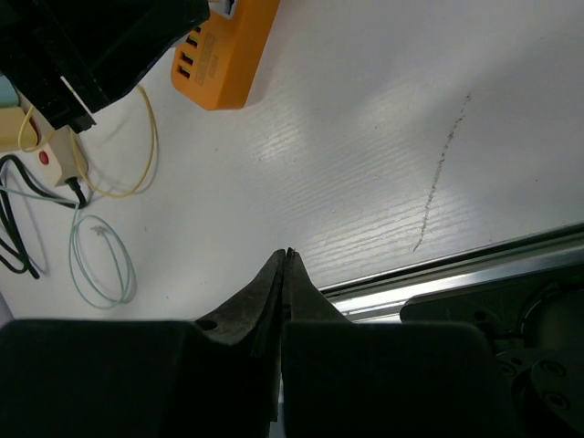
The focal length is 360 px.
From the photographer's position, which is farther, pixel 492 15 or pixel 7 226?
pixel 7 226

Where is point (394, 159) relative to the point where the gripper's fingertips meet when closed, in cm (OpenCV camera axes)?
(6.5, -5.5, 7.4)

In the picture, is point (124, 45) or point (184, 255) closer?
point (124, 45)

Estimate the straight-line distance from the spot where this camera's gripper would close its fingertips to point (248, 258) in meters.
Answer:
0.17

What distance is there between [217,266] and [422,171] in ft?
0.69

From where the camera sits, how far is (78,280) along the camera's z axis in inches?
19.89

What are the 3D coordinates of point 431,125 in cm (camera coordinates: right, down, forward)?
(7.6, -5.3, 20.6)

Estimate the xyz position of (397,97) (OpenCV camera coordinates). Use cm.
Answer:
(5.8, -7.1, 21.1)

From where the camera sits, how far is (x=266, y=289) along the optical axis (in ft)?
0.33

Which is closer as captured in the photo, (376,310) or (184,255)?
(376,310)

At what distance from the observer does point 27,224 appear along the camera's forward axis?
54.3 centimetres

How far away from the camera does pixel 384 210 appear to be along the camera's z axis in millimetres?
236

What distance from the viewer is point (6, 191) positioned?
538 millimetres

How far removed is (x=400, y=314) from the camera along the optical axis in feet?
0.81

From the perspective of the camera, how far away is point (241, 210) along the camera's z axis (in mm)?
303

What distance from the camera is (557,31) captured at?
0.17 m

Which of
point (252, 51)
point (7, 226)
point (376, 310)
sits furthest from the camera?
point (7, 226)

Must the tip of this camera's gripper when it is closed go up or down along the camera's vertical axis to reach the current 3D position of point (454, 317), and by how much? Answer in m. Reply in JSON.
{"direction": "down", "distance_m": 0.044}

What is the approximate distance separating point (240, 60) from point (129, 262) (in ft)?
0.95

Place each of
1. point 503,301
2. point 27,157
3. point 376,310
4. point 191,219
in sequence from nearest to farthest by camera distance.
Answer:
point 503,301 → point 376,310 → point 191,219 → point 27,157

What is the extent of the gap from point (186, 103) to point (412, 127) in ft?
0.62

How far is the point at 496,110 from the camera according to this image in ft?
0.61

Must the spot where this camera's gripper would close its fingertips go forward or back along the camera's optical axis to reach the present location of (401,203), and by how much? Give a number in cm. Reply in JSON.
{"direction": "forward", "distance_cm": 7.9}

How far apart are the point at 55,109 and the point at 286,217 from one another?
0.17m

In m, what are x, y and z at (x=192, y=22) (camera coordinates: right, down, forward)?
(-0.059, -0.108, 0.198)

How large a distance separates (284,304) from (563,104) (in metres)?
0.17

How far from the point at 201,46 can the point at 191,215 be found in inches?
6.13
